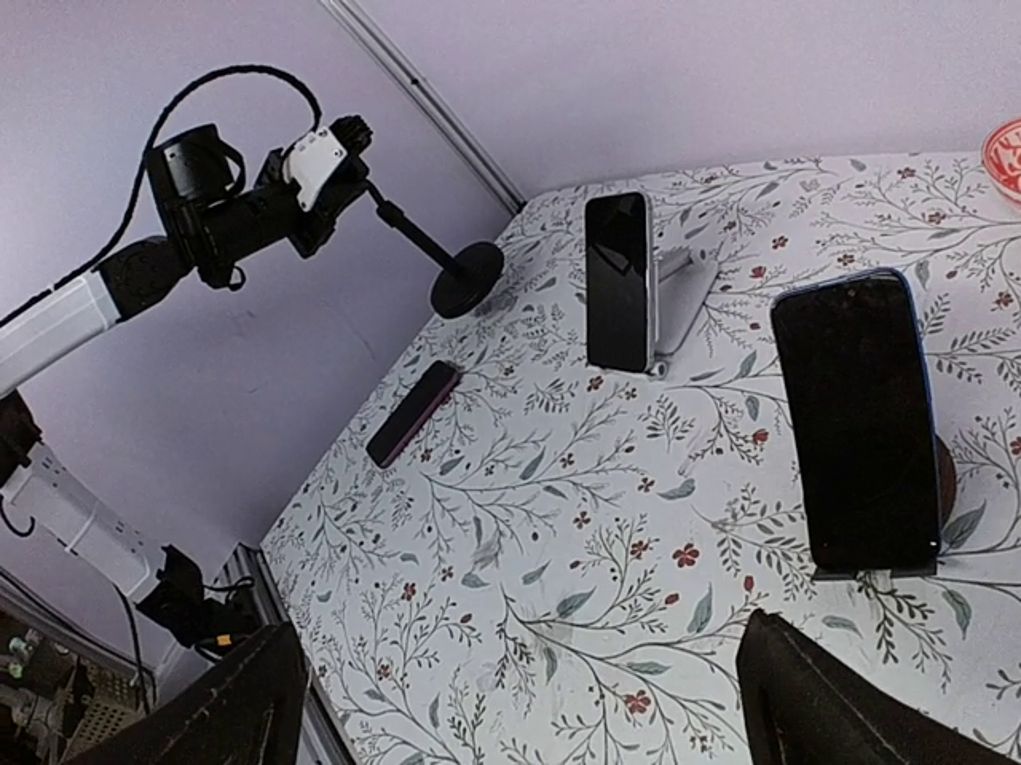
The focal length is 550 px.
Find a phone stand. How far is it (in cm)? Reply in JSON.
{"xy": [948, 470], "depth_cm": 22.8}
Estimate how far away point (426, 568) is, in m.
0.461
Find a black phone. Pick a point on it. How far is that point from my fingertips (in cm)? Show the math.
Where the fingertips would meet: at (520, 658), depth ≈ 9.3 cm
Black phone: at (618, 222), depth ≈ 42.1 cm
Forward = object depth − fingertip depth = 42.1 − 9.3 = 32.8 cm
Right of the fingertips ≈ 8.3 cm
Down from the fingertips ≈ -17.9 cm
Straight-line distance = √(forward² + right² + down²) = √(32.8² + 8.3² + (-17.9)²) = 38.3 cm
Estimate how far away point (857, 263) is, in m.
0.364
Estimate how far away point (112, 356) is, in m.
0.609
